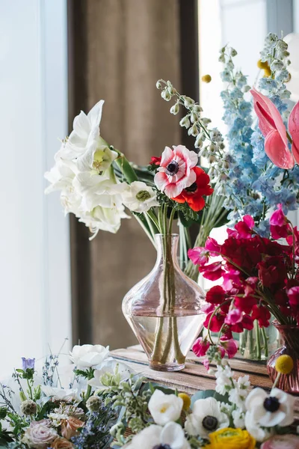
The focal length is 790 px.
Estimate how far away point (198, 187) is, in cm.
123.2
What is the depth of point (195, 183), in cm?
123.3
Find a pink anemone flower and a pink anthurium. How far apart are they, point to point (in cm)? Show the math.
Pink anemone flower: pixel (176, 170), depth ≈ 121.7 cm
Pink anthurium: pixel (273, 131), depth ≈ 117.9 cm
Difference in the image plane ≈ 15.4 cm
Depth difference = 121.7 − 117.9 = 3.8 cm
Total distance = √(difference in the image plane² + depth difference²) = √(15.4² + 3.8²) = 15.9 cm
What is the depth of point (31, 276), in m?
1.784
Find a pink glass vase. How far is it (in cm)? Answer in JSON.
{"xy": [166, 309], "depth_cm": 128.5}
